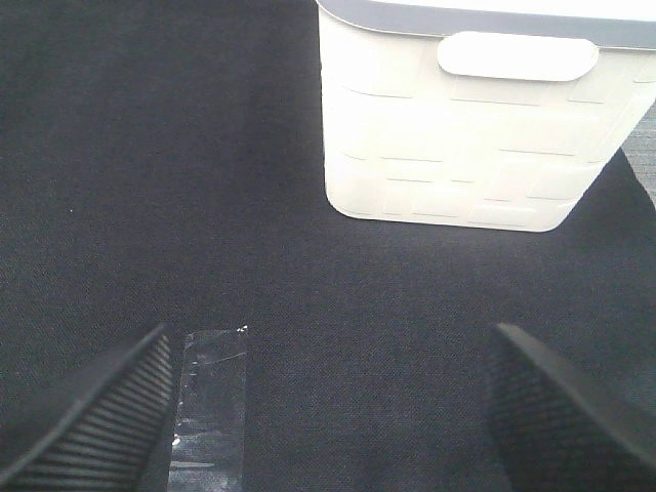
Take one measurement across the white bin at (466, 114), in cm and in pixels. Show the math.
Physical size ≈ 21.3 cm
Edges: (322, 115), (643, 115)
Apparent size = 643 − 322 = 321 px
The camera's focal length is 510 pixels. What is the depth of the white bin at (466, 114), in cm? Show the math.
Distance = focal length × physical size / apparent size = 510 × 21.3 / 321 = 33.8 cm
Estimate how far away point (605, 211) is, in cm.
47.4
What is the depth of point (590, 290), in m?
0.415
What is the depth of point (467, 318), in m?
0.393
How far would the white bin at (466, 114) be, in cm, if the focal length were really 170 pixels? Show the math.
Distance = focal length × physical size / apparent size = 170 × 21.3 / 321 = 11.3 cm
